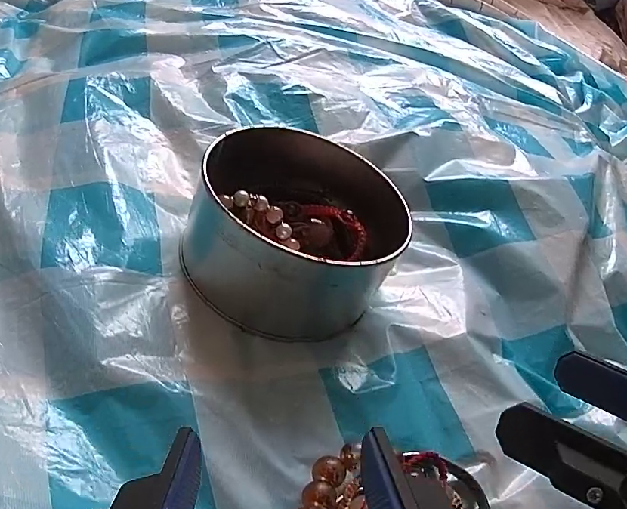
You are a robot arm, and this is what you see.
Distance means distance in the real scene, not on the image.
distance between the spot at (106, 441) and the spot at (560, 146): 450 millimetres.
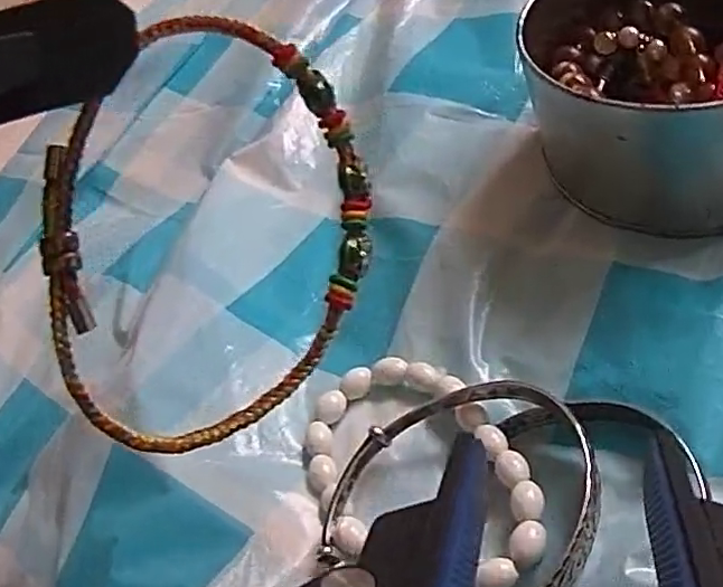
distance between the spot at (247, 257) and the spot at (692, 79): 159 millimetres.
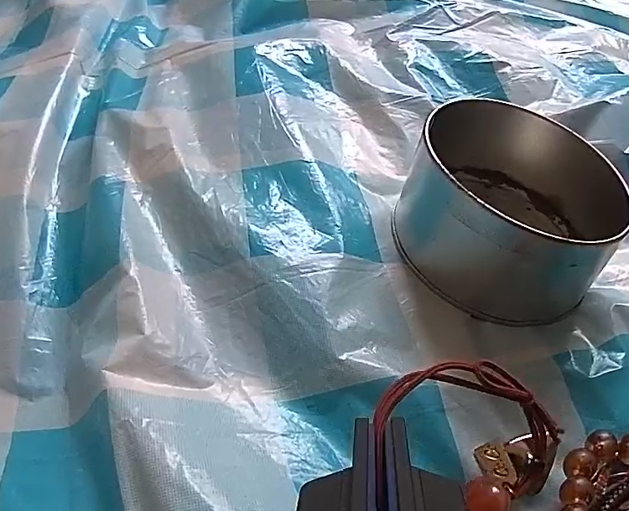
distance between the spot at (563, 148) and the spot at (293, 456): 188 millimetres.
